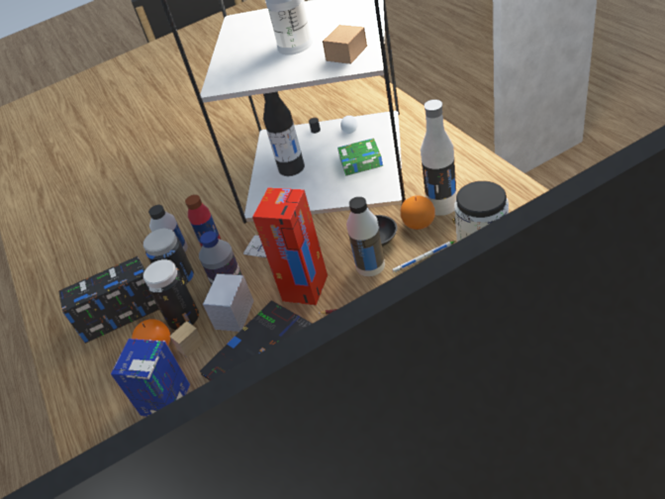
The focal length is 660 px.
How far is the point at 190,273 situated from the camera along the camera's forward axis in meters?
1.262

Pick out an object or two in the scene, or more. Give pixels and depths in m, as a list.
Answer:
- bottle (200, 217): 1.272 m
- jar (170, 294): 1.115 m

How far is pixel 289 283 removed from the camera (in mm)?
1146

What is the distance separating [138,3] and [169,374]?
1.952 m

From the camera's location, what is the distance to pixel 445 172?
120.5 centimetres

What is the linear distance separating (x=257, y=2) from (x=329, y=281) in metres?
1.295

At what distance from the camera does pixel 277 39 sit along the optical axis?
1.196 meters

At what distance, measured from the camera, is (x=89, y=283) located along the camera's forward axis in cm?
117.9

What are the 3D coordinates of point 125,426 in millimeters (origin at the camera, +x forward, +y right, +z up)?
(1060, -338, -288)

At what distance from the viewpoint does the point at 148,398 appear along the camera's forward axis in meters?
1.016

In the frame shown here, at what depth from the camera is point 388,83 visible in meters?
1.124

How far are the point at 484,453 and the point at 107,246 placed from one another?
992 millimetres

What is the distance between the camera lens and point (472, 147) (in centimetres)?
140.7

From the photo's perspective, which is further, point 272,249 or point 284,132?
point 284,132

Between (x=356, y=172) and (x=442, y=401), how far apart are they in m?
0.887

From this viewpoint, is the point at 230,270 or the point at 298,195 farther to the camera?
the point at 230,270

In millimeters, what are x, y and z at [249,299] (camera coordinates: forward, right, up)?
(1186, -150, -91)

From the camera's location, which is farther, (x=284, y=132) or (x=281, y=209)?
(x=284, y=132)
